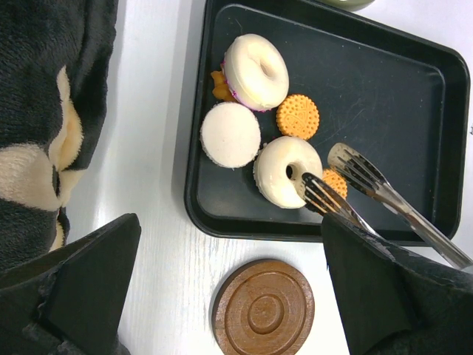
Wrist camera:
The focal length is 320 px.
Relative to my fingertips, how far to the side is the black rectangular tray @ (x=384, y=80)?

The lateral move that lines the hand up with the black rectangular tray @ (x=384, y=80) is 7.2 in to the right.

